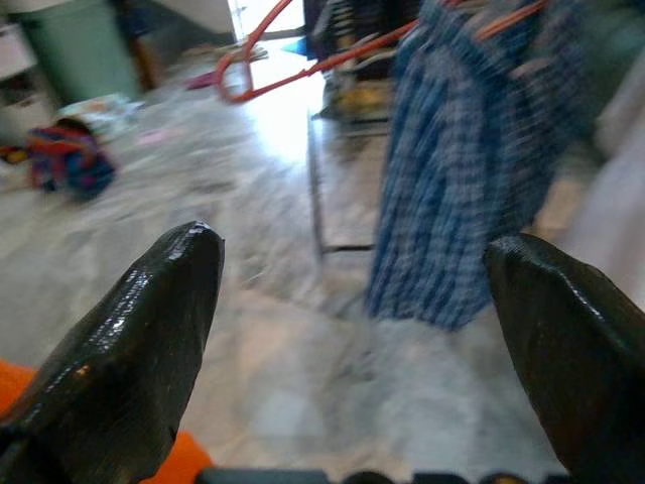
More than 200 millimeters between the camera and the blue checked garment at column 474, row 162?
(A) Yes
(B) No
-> (A) Yes
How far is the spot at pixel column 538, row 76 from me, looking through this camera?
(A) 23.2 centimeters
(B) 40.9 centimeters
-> (B) 40.9 centimeters
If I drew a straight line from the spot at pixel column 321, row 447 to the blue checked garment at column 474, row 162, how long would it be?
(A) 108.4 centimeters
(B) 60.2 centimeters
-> (B) 60.2 centimeters
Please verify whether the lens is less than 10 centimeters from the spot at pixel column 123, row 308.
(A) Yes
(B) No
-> (A) Yes
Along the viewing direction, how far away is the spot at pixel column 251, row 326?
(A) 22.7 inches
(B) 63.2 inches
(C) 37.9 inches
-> (C) 37.9 inches
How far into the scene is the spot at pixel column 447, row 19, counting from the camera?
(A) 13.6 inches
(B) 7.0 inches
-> (A) 13.6 inches
